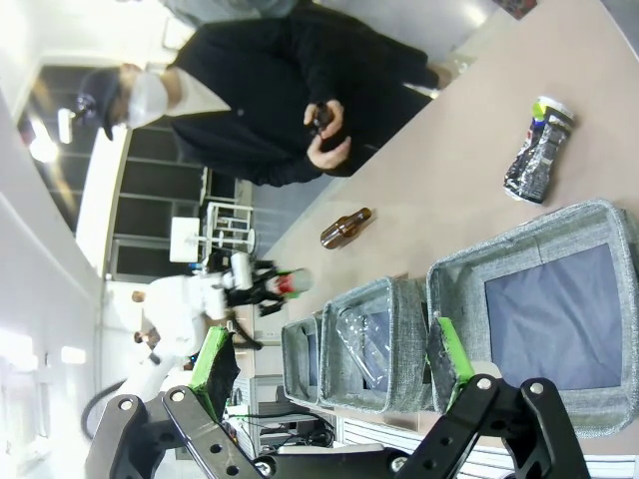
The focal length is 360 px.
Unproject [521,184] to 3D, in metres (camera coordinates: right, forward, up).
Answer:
(0.239, 0.383, 0.073)

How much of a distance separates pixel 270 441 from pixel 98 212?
4546mm

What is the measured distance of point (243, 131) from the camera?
89.6 cm

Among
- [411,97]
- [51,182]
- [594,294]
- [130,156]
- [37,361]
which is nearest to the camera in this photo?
[594,294]

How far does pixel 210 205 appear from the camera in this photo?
213.52 inches

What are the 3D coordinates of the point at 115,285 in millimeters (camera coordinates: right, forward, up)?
(-3104, 4909, -605)

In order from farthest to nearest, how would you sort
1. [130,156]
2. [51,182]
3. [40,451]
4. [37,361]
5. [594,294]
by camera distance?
[130,156] > [51,182] > [37,361] > [40,451] > [594,294]

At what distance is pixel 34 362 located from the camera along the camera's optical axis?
2228 millimetres

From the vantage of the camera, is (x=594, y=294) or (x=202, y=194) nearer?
(x=594, y=294)

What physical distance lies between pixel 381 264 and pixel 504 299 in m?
0.329

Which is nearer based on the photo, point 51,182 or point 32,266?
point 32,266

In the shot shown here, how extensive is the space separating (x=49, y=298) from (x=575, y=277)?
3.773 meters

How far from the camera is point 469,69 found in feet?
1.739

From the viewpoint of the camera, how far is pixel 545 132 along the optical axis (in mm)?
353

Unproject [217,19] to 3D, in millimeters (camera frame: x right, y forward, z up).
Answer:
(-362, 1074, 798)

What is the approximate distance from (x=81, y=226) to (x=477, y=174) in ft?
18.157

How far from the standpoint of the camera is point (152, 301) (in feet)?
2.431

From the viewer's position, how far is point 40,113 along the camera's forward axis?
12.530 feet

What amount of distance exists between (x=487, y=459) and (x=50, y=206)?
380.0cm

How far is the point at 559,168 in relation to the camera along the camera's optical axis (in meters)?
0.380

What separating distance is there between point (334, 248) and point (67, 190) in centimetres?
513.4

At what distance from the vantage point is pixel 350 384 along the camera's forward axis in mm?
752

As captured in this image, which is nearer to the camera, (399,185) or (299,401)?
(399,185)
